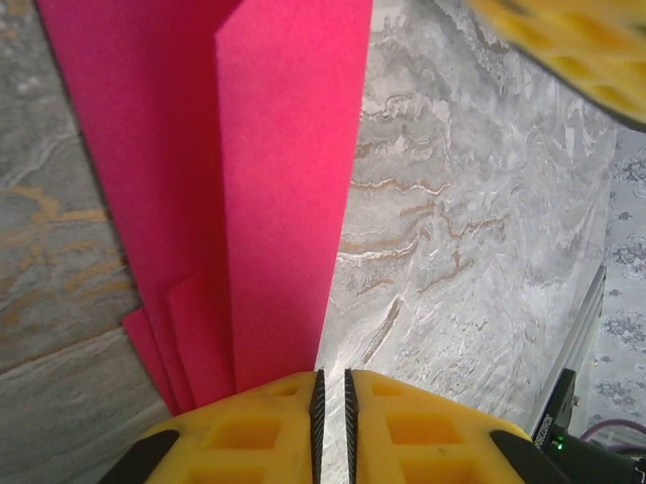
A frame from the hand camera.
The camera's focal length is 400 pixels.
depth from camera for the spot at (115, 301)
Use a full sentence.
In this image, the depth of the spot at (115, 301) is roughly 6.2 cm.
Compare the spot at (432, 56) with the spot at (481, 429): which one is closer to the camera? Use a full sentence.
Of the two, the spot at (432, 56) and the spot at (481, 429), the one nearest the camera is the spot at (481, 429).
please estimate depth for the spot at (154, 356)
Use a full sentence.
From the lens, the spot at (154, 356) is about 6.7 cm away.
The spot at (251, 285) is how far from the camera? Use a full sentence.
In camera coordinates, the spot at (251, 285) has a depth of 7.1 cm.
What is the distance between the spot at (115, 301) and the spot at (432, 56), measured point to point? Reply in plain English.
Straight-line distance, the spot at (115, 301) to the spot at (432, 56): 11.2 cm.
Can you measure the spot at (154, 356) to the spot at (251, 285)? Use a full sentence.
As the crow flies, the spot at (154, 356) to the spot at (251, 285) is 2.0 cm.
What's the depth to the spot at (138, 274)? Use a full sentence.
The distance from the camera to the spot at (138, 274) is 6.2 cm.
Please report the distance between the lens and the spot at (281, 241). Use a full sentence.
The camera is separated from the spot at (281, 241) by 7.3 cm.
